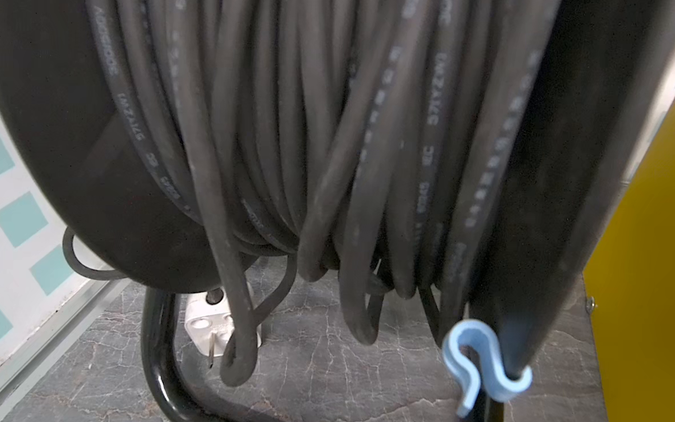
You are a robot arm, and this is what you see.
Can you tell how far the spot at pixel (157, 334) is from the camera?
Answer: The camera is 7.7 inches from the spot at pixel (157, 334).
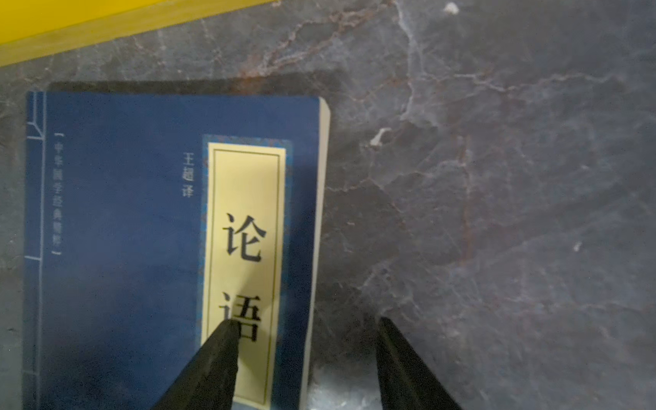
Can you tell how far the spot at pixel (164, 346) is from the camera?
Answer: The camera is 4.2 inches from the spot at pixel (164, 346).
